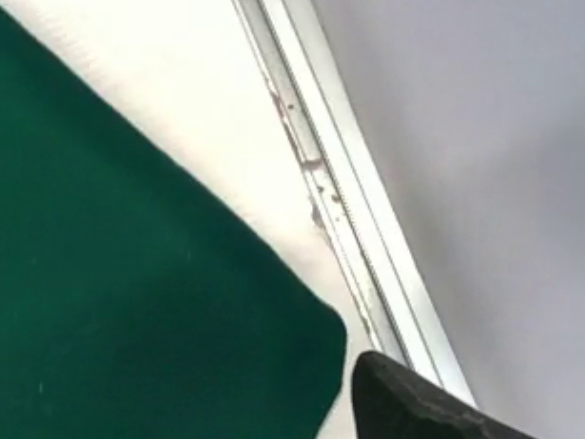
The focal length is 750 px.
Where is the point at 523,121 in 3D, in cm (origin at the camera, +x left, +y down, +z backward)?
(-6.9, -2.9, -24.4)

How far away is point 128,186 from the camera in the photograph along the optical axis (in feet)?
0.866

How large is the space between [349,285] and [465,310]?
0.051 m

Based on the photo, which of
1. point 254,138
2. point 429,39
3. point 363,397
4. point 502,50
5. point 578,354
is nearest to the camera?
point 363,397

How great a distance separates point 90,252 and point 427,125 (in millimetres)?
143

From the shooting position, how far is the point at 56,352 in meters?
0.257

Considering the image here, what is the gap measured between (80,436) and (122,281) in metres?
0.057

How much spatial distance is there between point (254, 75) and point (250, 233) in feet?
0.340

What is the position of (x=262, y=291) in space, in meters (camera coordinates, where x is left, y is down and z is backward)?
(0.011, 0.025, -0.264)

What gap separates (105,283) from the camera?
0.853ft

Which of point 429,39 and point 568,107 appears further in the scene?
point 429,39

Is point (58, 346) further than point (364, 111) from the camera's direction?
No

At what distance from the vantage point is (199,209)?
0.883ft

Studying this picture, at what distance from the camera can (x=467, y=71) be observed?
26.5cm

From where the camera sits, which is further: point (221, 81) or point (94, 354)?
point (221, 81)

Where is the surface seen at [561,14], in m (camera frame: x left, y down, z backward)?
(-0.067, -0.052, -0.208)

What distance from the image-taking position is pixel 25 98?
264 millimetres

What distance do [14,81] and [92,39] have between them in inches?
3.31

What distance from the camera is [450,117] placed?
11.40 inches

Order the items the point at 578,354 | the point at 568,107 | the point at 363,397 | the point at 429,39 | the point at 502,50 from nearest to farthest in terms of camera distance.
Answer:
the point at 363,397 < the point at 568,107 < the point at 502,50 < the point at 578,354 < the point at 429,39

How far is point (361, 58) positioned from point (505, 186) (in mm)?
112

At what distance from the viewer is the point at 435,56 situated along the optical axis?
0.934 feet

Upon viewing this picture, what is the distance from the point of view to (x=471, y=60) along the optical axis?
26.1cm
